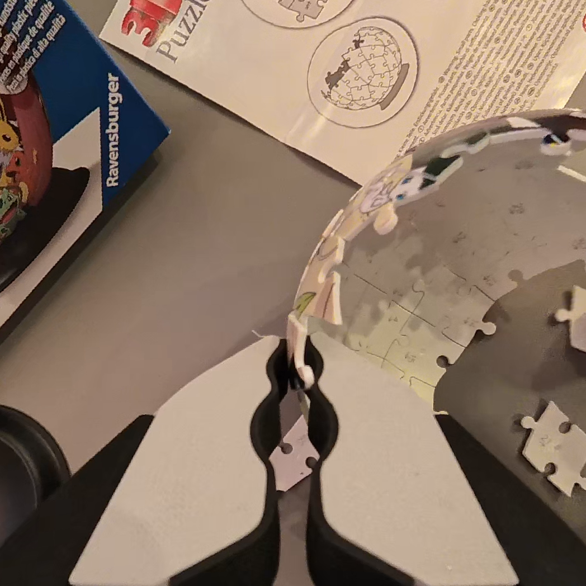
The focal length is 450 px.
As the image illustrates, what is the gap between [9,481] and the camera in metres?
0.20

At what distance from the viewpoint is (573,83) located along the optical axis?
22.3 centimetres

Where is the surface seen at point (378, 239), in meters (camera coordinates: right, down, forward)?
(0.033, -0.017, 0.179)

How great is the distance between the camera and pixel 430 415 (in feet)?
0.29

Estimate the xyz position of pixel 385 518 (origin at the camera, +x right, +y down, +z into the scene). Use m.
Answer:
(0.015, 0.037, 0.066)

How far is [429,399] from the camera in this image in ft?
0.66

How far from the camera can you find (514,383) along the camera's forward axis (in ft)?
0.66

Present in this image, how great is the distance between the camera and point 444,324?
0.20 metres

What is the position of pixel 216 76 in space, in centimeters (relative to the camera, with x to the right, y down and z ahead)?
(-3.6, -9.7, 23.9)

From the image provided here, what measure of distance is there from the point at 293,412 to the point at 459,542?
150mm

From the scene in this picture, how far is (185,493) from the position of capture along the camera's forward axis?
0.234ft

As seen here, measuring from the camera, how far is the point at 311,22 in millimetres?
239

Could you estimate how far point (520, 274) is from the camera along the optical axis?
0.19 meters
